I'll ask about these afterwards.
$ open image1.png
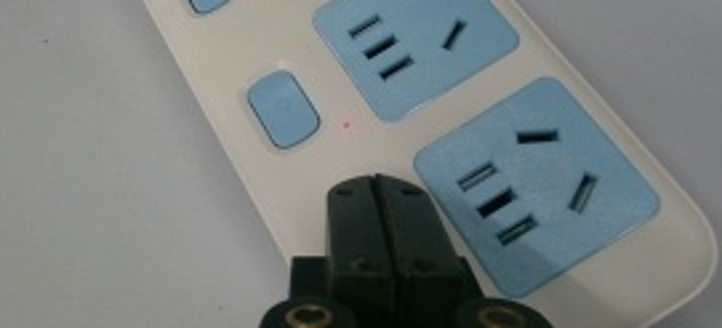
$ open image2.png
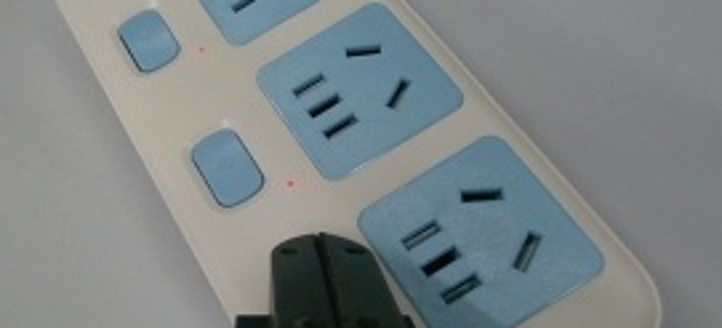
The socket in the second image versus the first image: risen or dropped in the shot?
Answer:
dropped
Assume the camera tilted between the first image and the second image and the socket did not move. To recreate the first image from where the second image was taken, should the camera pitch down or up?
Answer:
down
